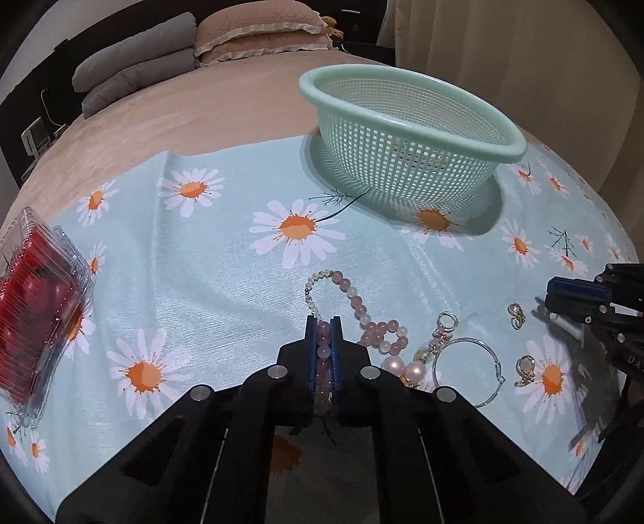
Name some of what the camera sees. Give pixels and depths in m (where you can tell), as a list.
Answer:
- pearl charm (407, 369): 0.114 m
- silver hoop (469, 369)
- basket (519, 151): 0.121 m
- pink bead bracelet (362, 312)

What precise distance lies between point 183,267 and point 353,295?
10.5 centimetres

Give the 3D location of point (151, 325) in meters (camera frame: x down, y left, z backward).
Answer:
(0.035, 0.097, -0.113)

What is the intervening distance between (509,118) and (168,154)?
1.309 meters

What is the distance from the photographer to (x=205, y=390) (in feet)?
0.219

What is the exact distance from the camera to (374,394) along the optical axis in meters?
0.070

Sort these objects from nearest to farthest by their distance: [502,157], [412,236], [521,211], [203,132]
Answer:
[502,157] → [412,236] → [521,211] → [203,132]

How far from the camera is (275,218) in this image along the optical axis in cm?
16.5

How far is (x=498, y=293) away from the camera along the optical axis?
141 mm

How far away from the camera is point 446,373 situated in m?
0.111

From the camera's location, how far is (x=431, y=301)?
0.137 metres

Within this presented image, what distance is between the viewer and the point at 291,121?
0.263 m

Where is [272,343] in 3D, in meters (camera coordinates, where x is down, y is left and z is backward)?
(0.040, 0.024, -0.117)

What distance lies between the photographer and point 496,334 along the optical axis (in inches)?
4.84

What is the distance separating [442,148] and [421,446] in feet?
0.444

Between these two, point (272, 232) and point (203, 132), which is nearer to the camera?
point (272, 232)

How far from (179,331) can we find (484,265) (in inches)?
8.07

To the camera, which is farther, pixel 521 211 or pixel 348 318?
pixel 521 211
